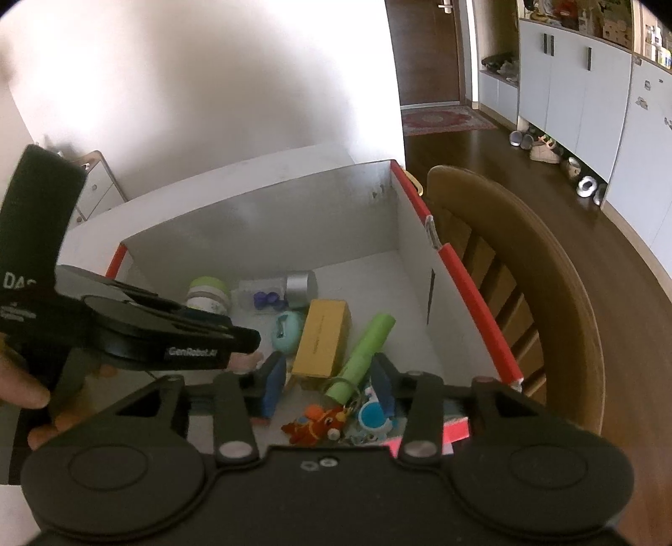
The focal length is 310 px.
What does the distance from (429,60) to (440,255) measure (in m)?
2.85

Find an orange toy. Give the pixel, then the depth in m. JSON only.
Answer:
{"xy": [319, 422], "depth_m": 0.203}

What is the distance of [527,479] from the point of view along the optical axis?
4.2 cm

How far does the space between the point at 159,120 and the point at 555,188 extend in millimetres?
2129

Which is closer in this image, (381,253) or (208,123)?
(381,253)

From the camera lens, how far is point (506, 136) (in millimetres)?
1951

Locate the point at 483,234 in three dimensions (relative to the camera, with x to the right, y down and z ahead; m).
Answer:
(0.193, -0.069, 0.361)

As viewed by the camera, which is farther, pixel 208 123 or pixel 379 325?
pixel 208 123

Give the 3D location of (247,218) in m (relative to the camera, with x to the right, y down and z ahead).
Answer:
(-0.077, -0.064, 0.278)

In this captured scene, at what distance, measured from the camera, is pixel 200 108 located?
0.99 m

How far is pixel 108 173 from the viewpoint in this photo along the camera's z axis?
1066 mm

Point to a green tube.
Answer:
(366, 349)

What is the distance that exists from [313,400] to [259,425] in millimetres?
49

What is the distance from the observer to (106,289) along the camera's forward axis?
15.4cm

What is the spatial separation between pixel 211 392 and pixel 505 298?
1.261 ft

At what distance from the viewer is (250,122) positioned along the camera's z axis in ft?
3.54

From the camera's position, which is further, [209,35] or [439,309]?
[209,35]

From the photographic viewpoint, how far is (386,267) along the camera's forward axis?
0.32m

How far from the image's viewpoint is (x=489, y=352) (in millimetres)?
136
